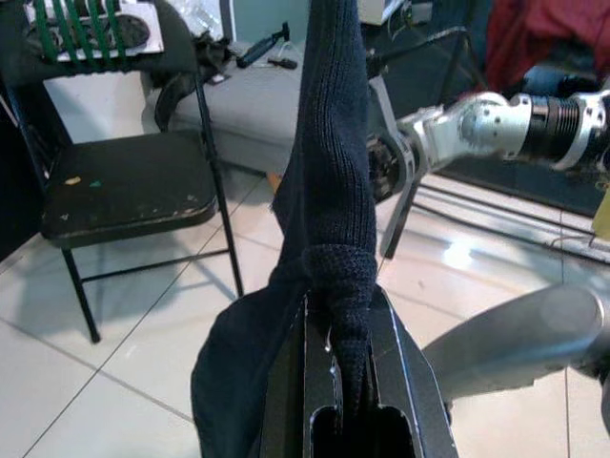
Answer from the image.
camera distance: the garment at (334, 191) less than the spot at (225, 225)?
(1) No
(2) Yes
(2) Yes

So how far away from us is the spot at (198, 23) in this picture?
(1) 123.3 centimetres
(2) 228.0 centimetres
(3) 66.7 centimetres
(1) 123.3 centimetres

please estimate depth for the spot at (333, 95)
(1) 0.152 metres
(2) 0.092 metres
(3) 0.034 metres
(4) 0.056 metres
(2) 0.092 metres

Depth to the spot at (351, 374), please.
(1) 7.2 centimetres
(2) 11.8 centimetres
(1) 7.2 centimetres

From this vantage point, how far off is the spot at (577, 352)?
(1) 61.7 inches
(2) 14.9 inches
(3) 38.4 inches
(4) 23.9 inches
(2) 14.9 inches

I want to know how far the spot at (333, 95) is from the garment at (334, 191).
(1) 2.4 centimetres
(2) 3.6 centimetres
(1) 2.4 centimetres

